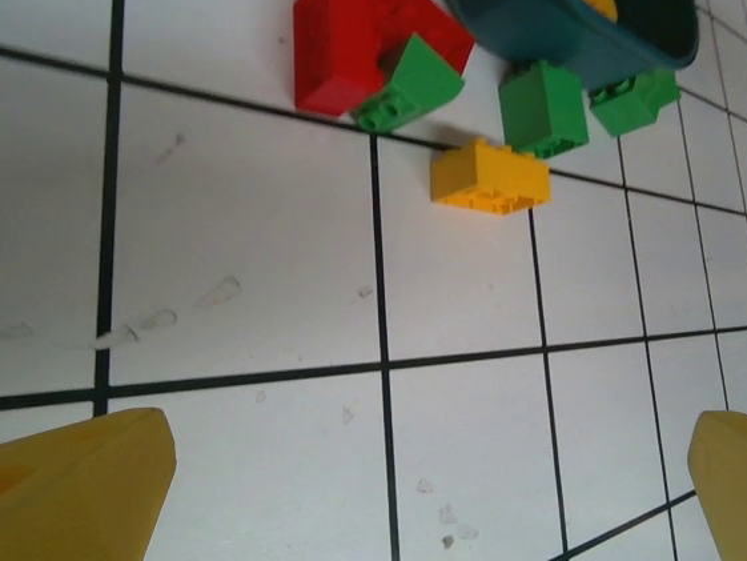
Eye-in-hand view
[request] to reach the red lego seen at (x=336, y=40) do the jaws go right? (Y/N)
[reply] N
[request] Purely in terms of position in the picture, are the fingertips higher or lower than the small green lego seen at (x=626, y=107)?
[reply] lower
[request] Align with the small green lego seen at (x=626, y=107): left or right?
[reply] right
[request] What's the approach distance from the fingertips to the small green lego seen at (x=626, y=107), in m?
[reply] 0.27 m
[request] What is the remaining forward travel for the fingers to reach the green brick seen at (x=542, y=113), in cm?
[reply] 20 cm
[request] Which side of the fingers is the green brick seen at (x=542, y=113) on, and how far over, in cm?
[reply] 6 cm right
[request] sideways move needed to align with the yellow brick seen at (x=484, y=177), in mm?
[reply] 24 mm right
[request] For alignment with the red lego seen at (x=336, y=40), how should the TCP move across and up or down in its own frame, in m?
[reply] 0.03 m left, 0.05 m up
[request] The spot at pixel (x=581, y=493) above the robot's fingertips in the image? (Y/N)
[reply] N
